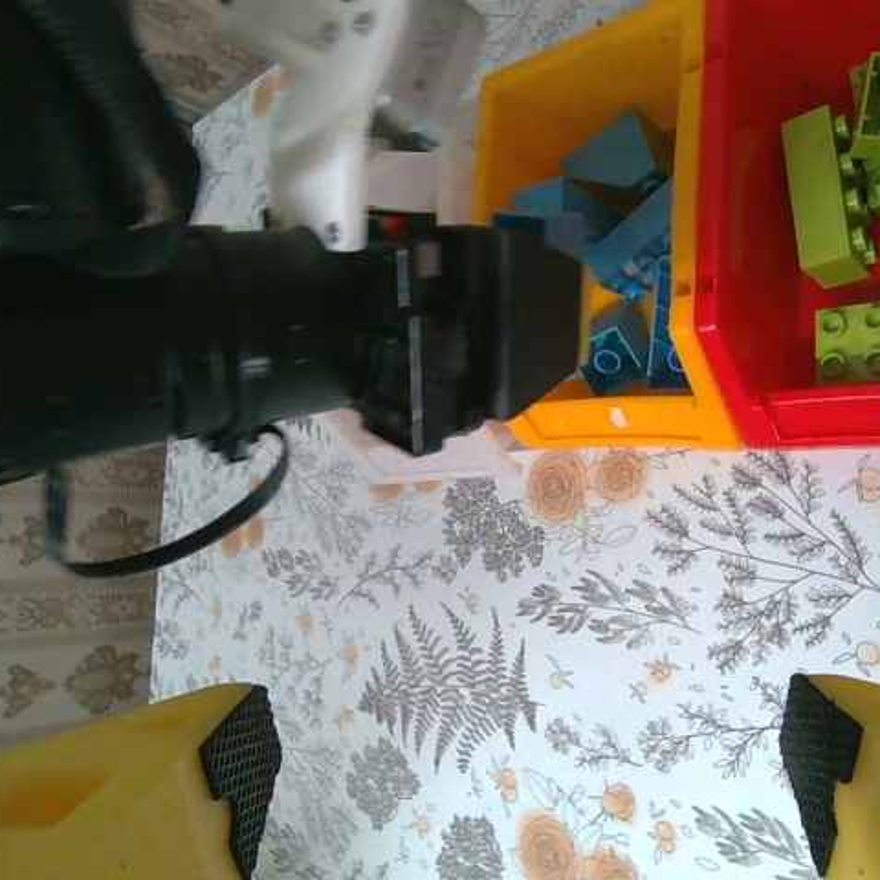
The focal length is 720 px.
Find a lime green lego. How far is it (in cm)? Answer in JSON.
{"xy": [831, 215], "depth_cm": 27.4}
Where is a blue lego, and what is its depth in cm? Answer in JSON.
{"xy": [618, 343], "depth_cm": 35.2}
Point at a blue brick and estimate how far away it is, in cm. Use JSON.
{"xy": [627, 156], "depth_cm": 34.1}
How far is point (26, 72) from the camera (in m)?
0.13
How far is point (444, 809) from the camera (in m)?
0.42
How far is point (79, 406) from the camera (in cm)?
16.2
